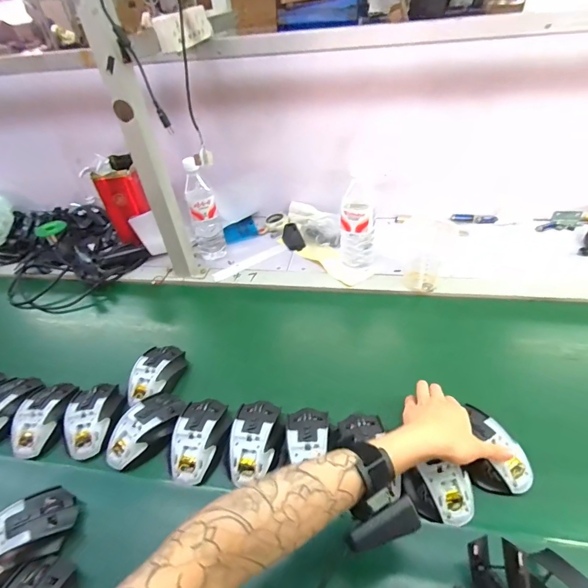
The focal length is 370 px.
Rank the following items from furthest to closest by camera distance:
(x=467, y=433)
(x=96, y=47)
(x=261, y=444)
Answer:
(x=96, y=47)
(x=261, y=444)
(x=467, y=433)

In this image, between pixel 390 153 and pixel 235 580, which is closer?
pixel 235 580

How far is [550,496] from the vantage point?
452 millimetres

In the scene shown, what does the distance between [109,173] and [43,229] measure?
0.308m

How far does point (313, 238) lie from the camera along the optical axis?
0.864 metres

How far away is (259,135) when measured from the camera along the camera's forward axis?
2.796ft

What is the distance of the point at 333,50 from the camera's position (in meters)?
0.748

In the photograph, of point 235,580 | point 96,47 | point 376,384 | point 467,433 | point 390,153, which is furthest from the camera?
point 390,153

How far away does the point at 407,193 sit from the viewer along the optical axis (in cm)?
86.8

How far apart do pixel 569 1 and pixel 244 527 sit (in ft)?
3.647

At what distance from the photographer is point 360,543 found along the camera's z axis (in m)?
0.328

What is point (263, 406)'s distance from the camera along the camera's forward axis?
20.88 inches

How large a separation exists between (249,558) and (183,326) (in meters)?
0.511

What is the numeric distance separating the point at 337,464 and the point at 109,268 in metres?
0.719

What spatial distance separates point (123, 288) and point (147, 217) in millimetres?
168

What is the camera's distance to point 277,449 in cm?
48.5

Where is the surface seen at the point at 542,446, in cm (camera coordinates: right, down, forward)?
(34.2, 20.9, 50.3)

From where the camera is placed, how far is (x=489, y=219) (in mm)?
870

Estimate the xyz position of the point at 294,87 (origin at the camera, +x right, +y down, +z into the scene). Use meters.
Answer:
(0.002, -0.450, 0.799)

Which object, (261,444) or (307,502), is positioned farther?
(261,444)

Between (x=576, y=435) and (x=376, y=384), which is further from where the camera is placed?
(x=376, y=384)

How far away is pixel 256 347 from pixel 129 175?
0.453 metres

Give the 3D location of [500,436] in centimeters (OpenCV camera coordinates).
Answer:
(25.5, 17.6, 45.3)
